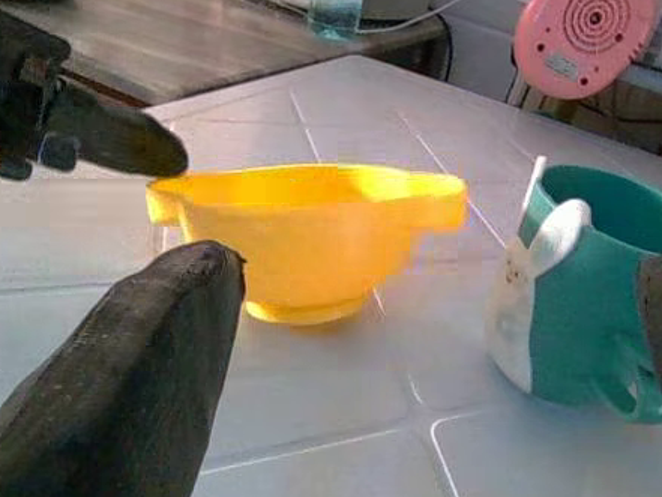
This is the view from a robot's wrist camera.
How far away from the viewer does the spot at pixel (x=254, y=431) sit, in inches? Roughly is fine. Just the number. 9
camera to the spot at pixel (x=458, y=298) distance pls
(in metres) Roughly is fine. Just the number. 0.34
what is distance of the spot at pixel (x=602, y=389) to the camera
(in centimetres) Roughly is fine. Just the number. 24
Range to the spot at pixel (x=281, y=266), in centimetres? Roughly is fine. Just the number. 25
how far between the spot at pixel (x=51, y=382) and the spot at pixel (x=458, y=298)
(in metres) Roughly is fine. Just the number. 0.29
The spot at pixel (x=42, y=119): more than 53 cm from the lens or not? No
